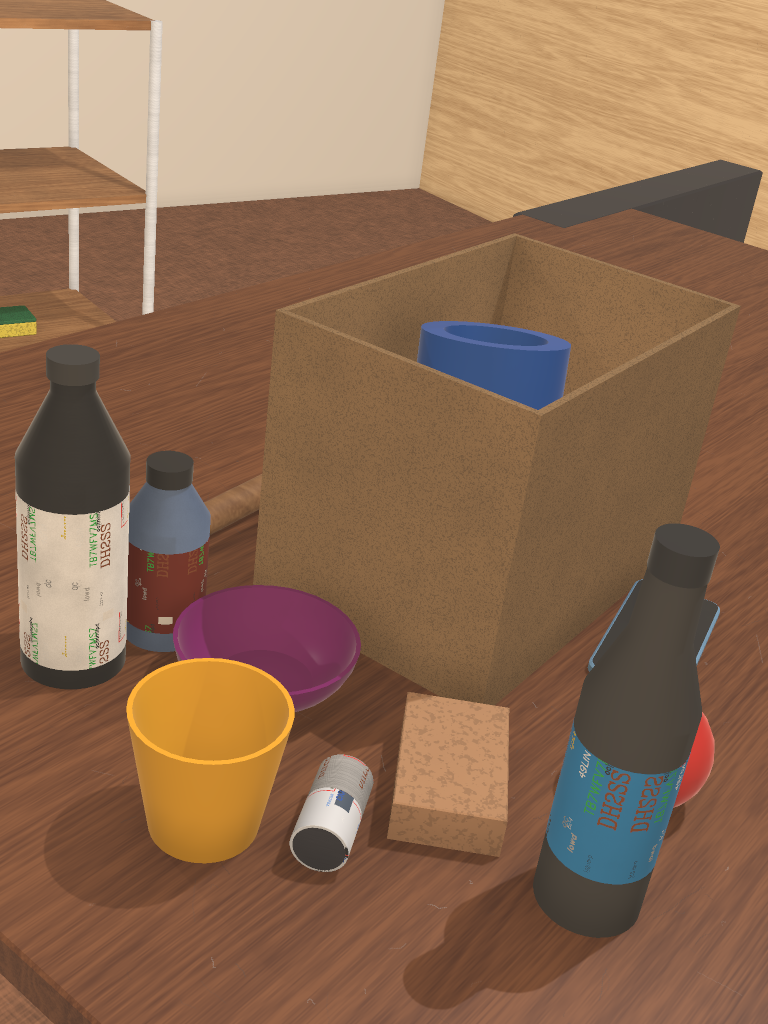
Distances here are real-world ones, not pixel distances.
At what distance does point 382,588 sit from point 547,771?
0.526 feet

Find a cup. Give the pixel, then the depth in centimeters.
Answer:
(210,729), 70.3 centimeters

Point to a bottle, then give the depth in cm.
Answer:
(165, 550), 78.6 cm

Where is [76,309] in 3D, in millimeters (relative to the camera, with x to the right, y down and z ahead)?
(-546, -359, 2176)

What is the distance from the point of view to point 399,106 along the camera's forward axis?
4.997 meters

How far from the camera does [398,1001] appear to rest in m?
0.604

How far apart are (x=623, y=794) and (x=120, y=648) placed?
347 millimetres

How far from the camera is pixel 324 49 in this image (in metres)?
4.665

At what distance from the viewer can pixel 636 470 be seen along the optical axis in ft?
2.851

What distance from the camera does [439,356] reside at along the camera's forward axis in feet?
2.797

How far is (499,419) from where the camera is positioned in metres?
0.716

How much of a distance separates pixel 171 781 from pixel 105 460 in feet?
0.647

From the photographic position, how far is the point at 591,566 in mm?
870

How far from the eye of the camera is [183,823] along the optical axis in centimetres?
64.6

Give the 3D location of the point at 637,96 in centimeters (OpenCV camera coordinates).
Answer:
(87.3, -143.1, 422.4)

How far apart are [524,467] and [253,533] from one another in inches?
12.57

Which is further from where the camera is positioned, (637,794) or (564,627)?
(564,627)

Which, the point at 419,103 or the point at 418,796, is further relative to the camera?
the point at 419,103

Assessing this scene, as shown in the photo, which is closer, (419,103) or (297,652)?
(297,652)
